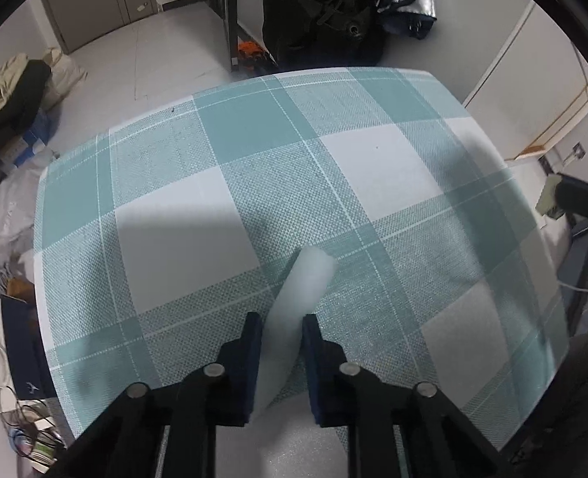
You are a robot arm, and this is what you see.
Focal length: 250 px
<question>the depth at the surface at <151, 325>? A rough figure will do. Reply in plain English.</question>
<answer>It's 11 cm away.</answer>
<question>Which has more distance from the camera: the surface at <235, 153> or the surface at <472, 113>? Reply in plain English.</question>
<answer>The surface at <472, 113>.</answer>
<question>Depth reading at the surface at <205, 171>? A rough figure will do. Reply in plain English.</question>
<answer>Roughly 15 cm.</answer>
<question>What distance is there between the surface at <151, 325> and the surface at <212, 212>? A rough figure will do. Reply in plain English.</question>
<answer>Close to 7 cm.</answer>
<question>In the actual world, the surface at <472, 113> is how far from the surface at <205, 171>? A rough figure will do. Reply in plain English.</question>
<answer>Somewhere around 44 cm.</answer>
